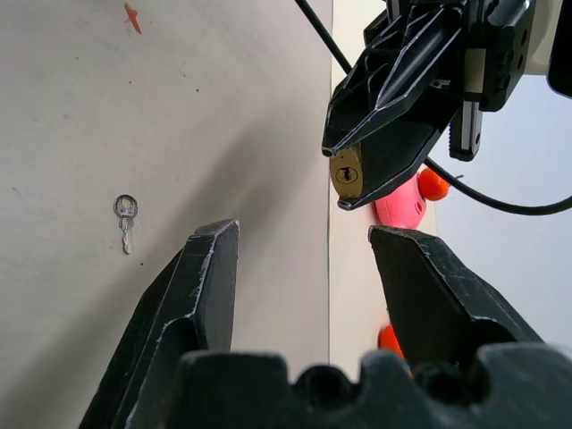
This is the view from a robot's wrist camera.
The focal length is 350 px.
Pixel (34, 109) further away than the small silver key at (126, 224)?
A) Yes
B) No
B
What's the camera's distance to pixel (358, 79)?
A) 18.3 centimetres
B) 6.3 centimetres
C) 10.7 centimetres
C
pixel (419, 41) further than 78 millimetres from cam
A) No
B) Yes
B
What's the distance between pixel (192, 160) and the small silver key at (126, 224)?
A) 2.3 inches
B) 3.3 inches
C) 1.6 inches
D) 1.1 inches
A
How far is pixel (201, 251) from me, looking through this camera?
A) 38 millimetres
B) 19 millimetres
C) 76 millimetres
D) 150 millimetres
C
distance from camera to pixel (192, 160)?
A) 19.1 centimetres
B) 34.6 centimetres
A
